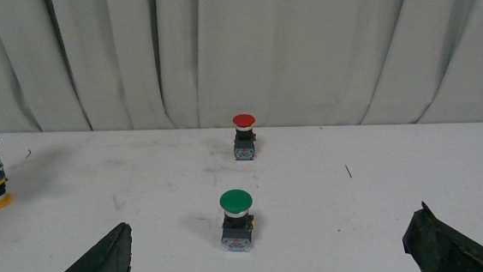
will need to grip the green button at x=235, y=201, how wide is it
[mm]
37mm
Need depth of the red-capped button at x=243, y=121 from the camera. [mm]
574mm
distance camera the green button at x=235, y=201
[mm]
394mm
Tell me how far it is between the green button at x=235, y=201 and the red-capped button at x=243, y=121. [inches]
8.2in
